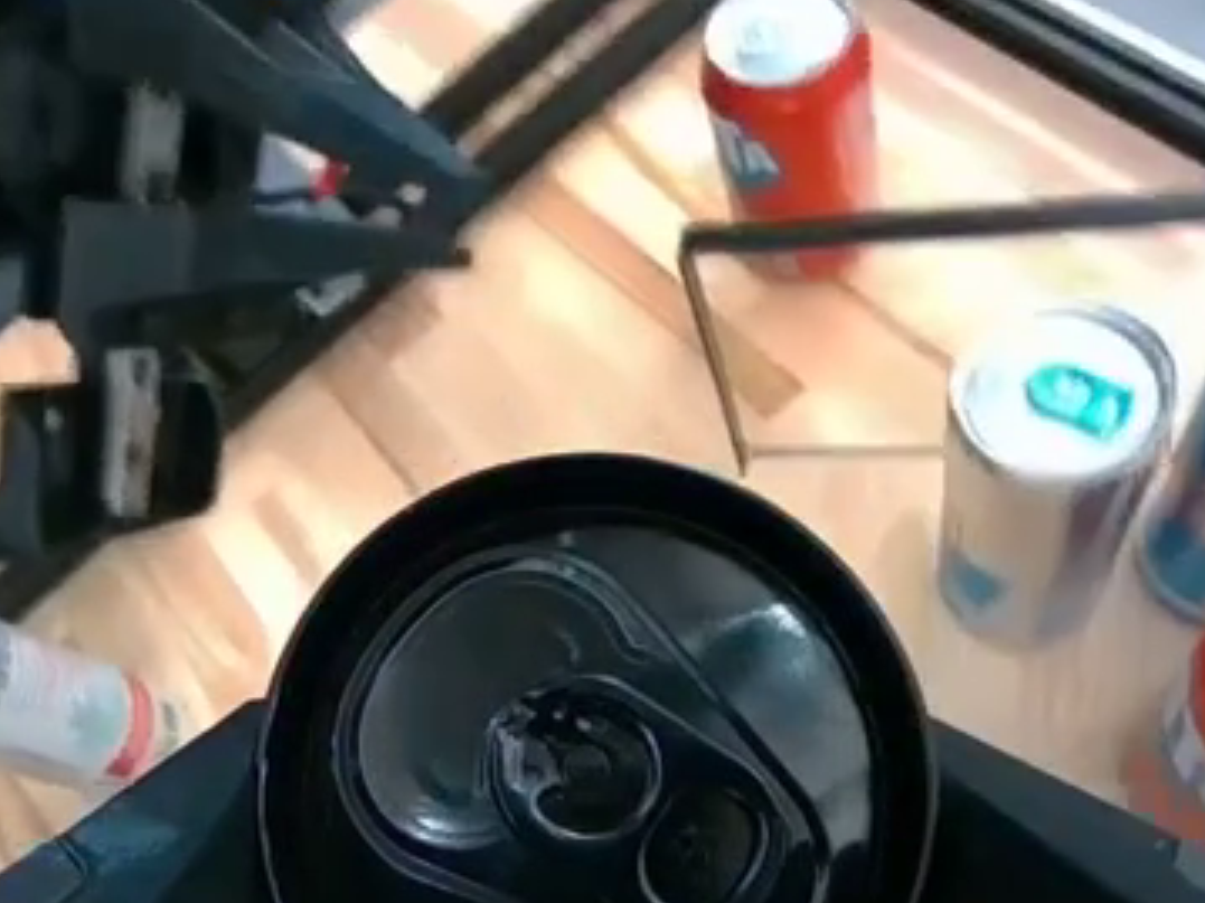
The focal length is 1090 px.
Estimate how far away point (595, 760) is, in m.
0.09
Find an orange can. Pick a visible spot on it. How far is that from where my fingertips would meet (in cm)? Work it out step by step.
Where the fingertips would meet: at (609, 761), depth ≈ 10.9 cm
Orange can: at (790, 102), depth ≈ 40.6 cm
Ahead = object depth - fingertip depth = 40.6 - 10.9 = 29.7 cm
Right of the fingertips ≈ 9.7 cm
Down from the fingertips ≈ -19.5 cm
Distance = √(ahead² + right² + down²) = √(29.7² + 9.7² + (-19.5)²) = 36.8 cm
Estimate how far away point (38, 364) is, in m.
0.66
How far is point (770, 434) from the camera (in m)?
0.48
